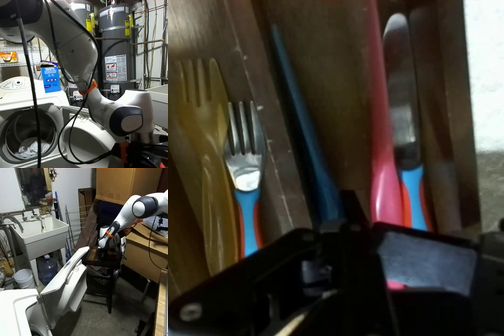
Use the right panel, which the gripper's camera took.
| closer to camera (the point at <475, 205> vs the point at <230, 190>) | the point at <475, 205> |
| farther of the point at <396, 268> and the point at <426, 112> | the point at <426, 112> |
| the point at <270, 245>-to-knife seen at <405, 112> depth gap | 5.3 cm |
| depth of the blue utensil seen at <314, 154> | 16.2 cm |
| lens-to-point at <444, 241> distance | 12.3 cm |
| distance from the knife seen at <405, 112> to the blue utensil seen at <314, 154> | 4.7 cm |
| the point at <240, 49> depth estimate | 12.3 cm |
